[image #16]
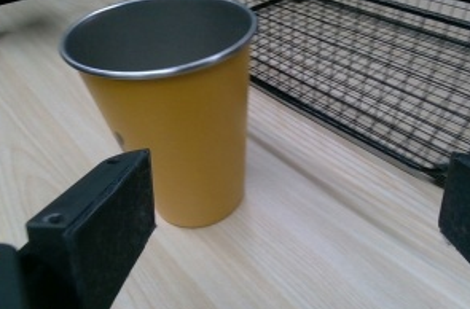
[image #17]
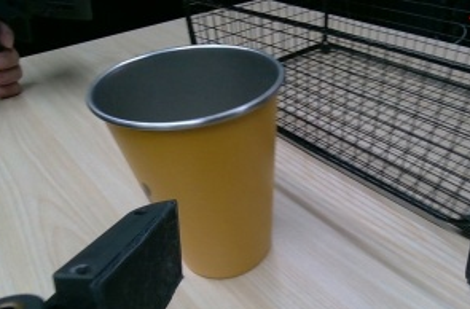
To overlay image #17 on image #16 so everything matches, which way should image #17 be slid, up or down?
Up
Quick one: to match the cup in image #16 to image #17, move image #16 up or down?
Down
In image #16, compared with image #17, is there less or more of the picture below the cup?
More
